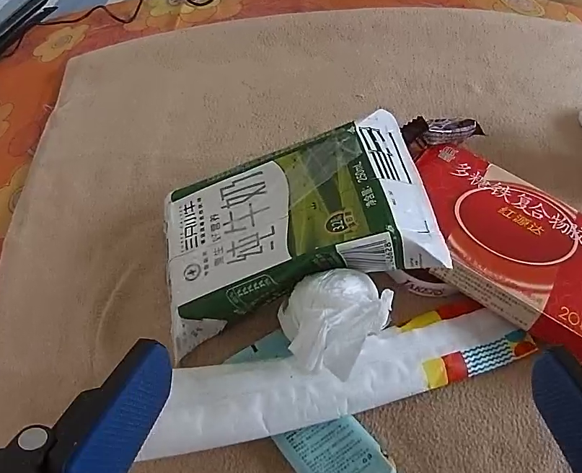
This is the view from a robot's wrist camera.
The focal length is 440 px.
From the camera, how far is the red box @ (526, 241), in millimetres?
Approximately 206 mm

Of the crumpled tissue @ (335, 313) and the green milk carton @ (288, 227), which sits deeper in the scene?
The green milk carton

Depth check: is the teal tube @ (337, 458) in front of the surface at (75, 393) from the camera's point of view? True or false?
True

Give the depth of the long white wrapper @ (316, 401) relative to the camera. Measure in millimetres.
Approximately 178 mm

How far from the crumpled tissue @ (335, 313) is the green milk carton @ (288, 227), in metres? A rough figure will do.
Approximately 0.05 m

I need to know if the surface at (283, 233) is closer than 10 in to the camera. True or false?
True

